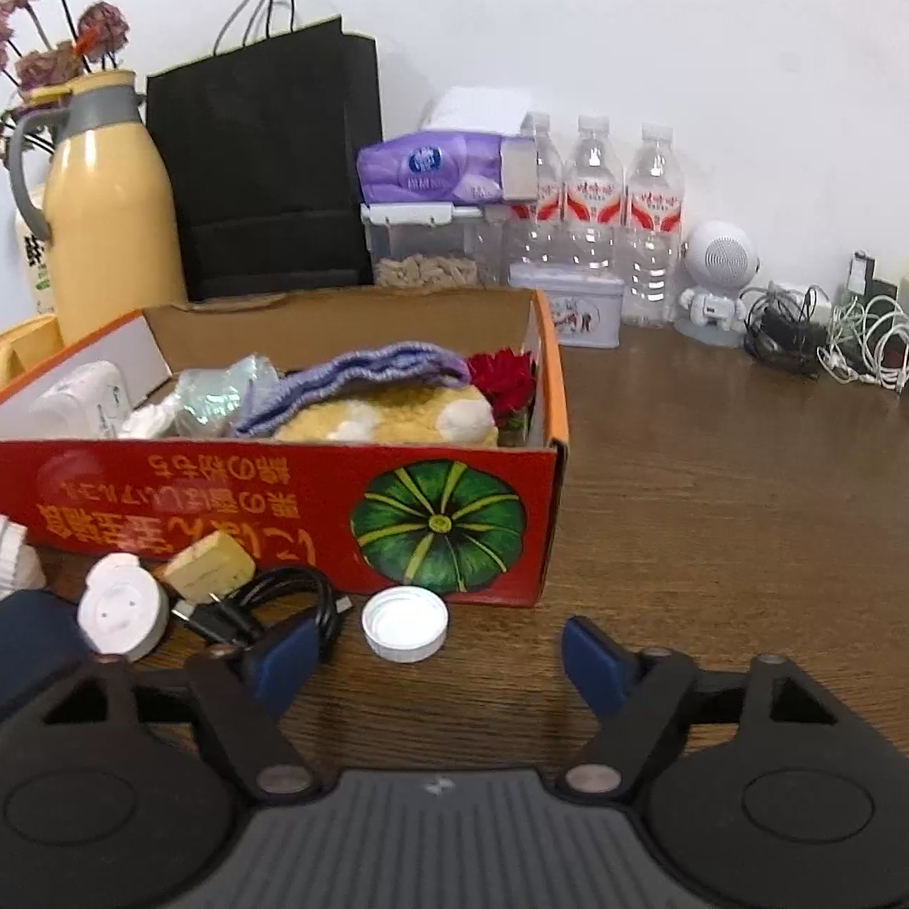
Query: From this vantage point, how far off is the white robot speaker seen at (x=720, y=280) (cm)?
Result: 45.8cm
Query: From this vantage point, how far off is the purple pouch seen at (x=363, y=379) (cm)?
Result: 19.7cm
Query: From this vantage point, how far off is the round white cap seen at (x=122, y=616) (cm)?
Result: 17.6cm
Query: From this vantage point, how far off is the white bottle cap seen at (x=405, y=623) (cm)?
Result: 18.1cm
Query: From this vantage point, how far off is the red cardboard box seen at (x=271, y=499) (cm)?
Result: 17.9cm
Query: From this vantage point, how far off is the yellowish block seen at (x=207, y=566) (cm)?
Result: 18.6cm
